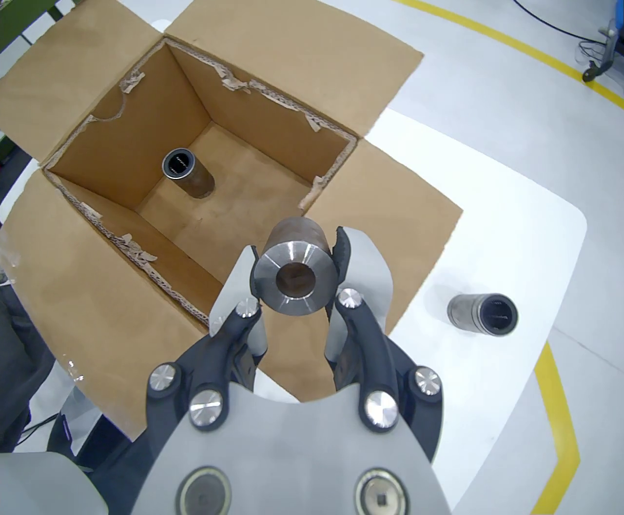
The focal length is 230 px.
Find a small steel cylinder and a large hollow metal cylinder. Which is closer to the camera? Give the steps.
Small steel cylinder: at (181, 165), depth ≈ 35.8 cm
Large hollow metal cylinder: at (295, 276), depth ≈ 10.0 cm
Compare the depths: 10.0 < 35.8
Closer: large hollow metal cylinder
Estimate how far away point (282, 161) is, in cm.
38.4
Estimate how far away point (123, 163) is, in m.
0.337
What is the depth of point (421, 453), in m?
0.051
